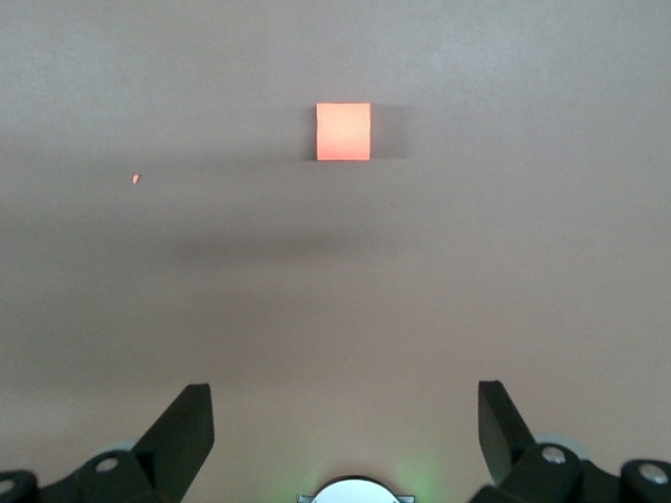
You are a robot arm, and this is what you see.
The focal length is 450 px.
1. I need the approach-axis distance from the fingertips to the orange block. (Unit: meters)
0.356
